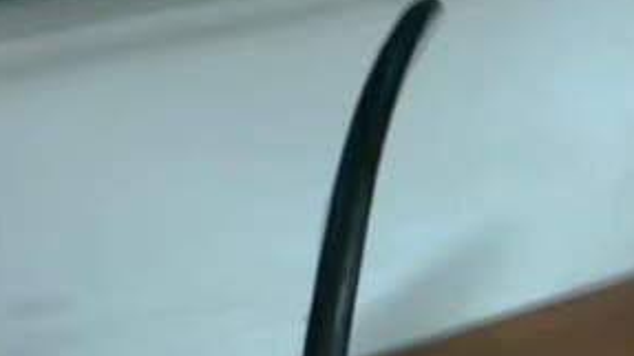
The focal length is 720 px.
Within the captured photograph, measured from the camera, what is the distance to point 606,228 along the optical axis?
72.5 centimetres

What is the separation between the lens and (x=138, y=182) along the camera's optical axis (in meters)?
0.510

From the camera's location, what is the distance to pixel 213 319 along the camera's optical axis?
0.606 metres

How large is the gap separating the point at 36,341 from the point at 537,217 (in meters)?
0.457

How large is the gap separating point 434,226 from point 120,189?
0.277 m

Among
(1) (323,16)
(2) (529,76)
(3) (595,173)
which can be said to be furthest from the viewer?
(3) (595,173)

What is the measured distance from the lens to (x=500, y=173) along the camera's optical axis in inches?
24.85

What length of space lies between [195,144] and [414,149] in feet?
0.586

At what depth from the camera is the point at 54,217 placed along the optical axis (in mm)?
502

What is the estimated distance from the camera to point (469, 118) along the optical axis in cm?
58.5

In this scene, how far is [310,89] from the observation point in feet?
1.705

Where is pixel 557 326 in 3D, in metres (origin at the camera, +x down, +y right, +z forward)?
(0.153, 0.248, 0.730)

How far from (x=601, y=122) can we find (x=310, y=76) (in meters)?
0.286

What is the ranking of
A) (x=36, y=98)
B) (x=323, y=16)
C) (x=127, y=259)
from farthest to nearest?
(x=127, y=259) → (x=323, y=16) → (x=36, y=98)

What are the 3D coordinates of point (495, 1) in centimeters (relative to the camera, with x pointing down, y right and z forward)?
(-12.7, 13.0, 53.5)

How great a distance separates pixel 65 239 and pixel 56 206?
0.029 metres

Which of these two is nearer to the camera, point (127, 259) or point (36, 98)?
point (36, 98)

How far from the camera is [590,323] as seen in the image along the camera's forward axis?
0.729 meters

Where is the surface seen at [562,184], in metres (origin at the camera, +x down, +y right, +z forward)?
(0.007, 0.226, 0.667)

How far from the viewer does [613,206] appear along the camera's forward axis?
0.711 metres

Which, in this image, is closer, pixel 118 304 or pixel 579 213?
pixel 118 304

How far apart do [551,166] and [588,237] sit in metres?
0.122
